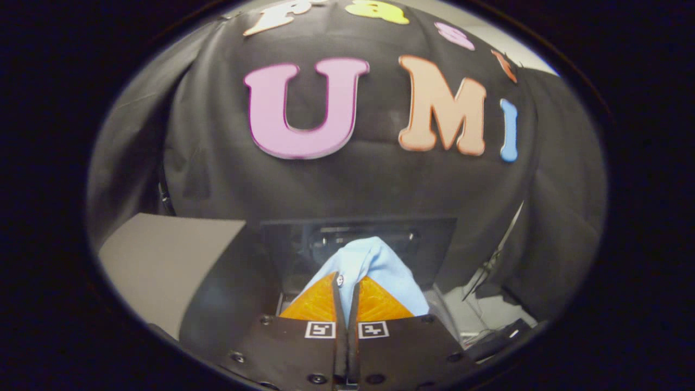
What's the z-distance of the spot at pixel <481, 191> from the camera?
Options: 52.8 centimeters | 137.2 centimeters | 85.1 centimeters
52.8 centimeters
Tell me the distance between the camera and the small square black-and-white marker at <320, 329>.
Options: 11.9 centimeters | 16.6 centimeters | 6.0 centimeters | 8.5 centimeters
6.0 centimeters
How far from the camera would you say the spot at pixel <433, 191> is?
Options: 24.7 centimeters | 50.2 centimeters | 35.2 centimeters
50.2 centimeters
